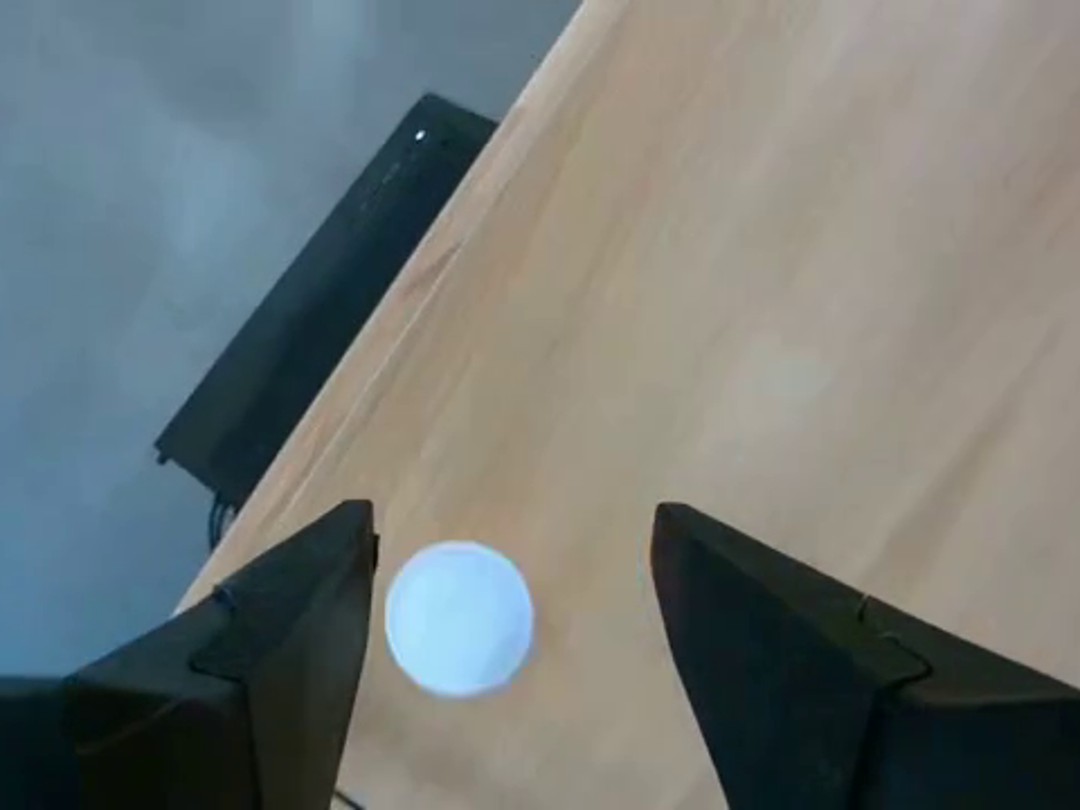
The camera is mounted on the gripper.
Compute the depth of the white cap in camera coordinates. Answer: about 12.7 centimeters
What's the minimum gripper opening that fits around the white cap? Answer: about 2.5 centimeters
